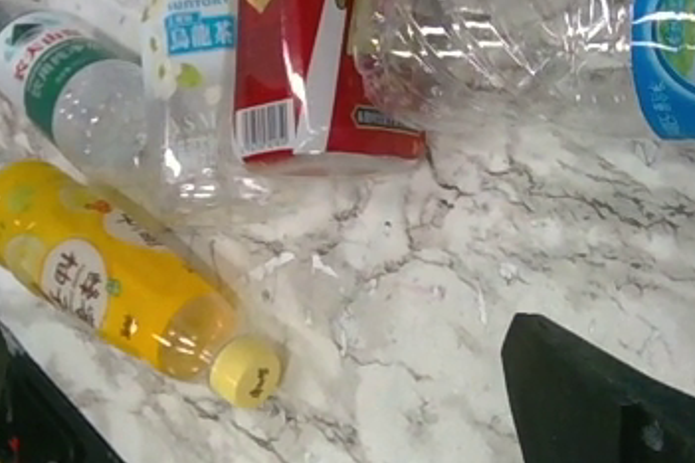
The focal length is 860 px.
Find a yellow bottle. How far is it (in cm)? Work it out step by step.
Pixel: (98, 266)
Edge pixels: (99, 331), (161, 241)
Apparent size = sqrt((161 - 99)**2 + (331 - 241)**2) = 109 px
Real size ~ 5.4 cm
Distance from the camera = focal length * real size / apparent size = 860 * 5.4 / 109 = 42.6 cm
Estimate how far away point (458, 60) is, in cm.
27.7
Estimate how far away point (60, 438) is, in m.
0.56
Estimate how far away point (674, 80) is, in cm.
22.4
